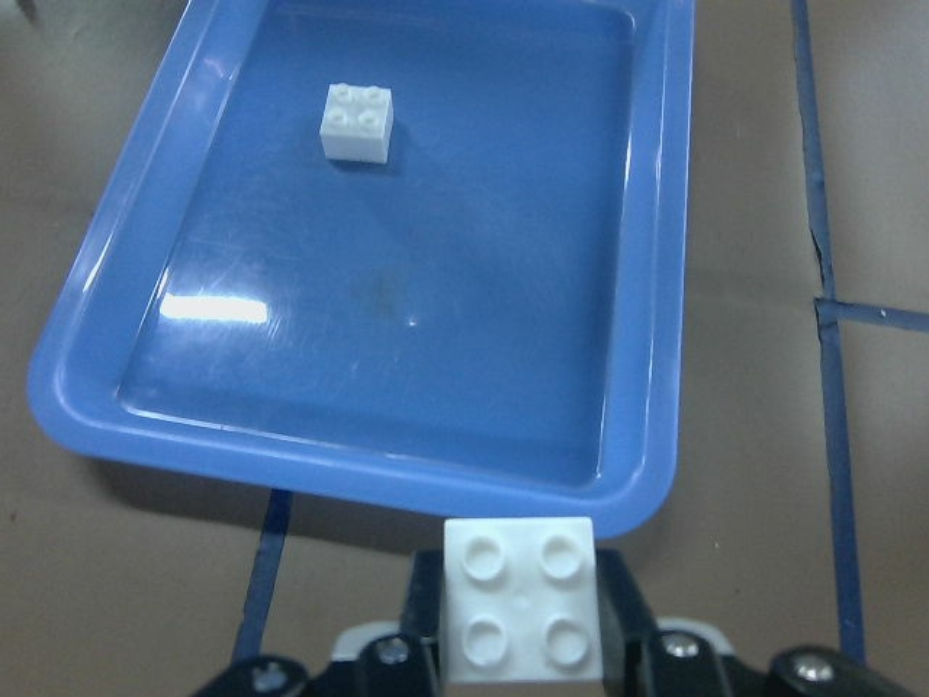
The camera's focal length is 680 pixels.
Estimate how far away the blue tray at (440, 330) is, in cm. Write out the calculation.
Real size ~ 26.8 cm
Edges: (81, 247), (683, 270)
Apparent size = sqrt((683 - 81)**2 + (270 - 247)**2) = 602 px
Depth = focal length * real size / apparent size = 680 * 26.8 / 602 = 30.3 cm
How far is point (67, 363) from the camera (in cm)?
27.8
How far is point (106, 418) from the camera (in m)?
0.272
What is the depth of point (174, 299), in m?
0.322
